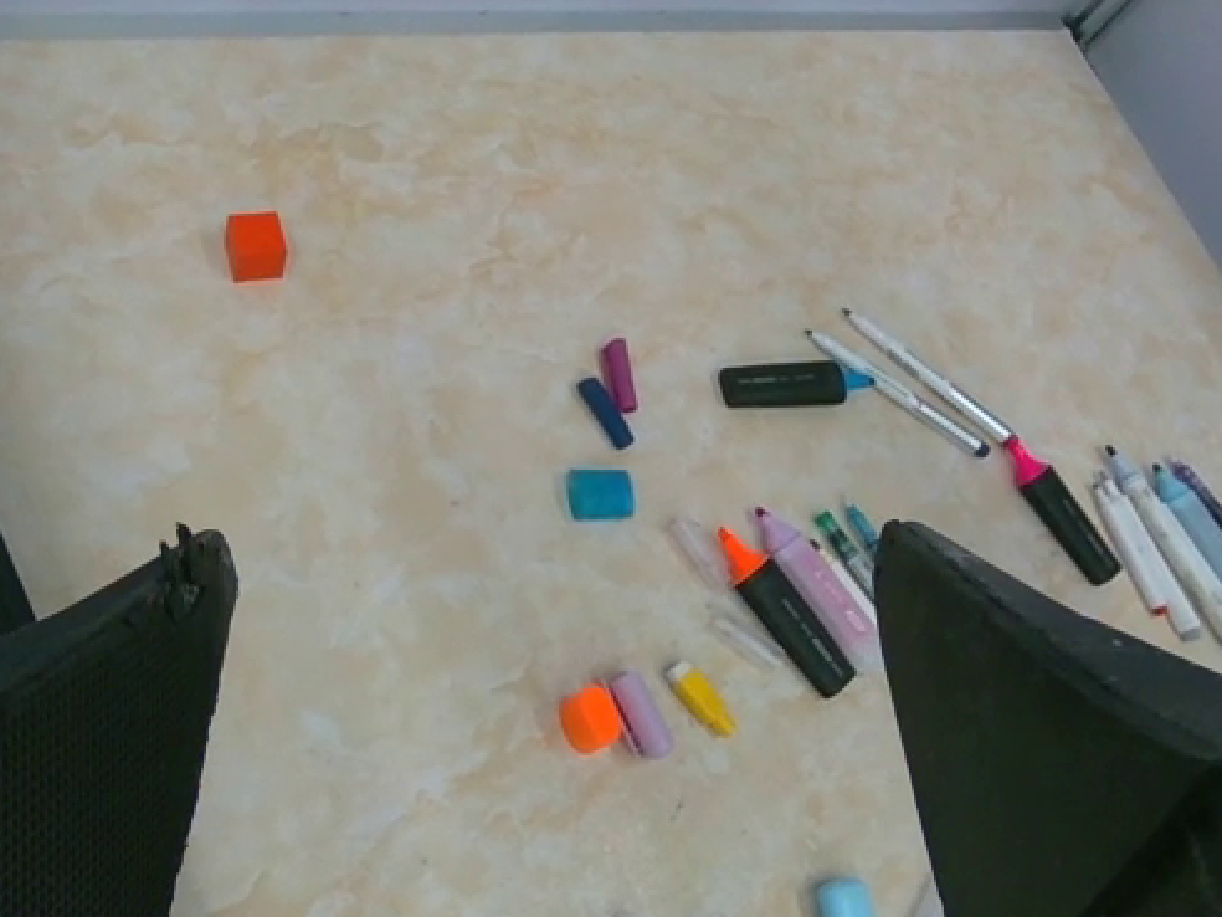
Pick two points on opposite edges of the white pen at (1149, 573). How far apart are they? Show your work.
Real size ≈ 10.8 cm
Edges: (1094, 480), (1189, 640)
Size in the image = √((1189 − 1094)² + (640 − 480)²) = 186 px
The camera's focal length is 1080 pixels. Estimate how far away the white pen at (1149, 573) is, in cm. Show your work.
Depth = focal length × real size / size in the image = 1080 × 10.8 / 186 = 62.7 cm
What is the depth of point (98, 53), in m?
0.583
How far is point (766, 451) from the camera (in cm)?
60.5
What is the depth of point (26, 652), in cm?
9.7
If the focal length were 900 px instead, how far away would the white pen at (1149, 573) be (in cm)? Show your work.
Depth = focal length × real size / size in the image = 900 × 10.8 / 186 = 52.3 cm
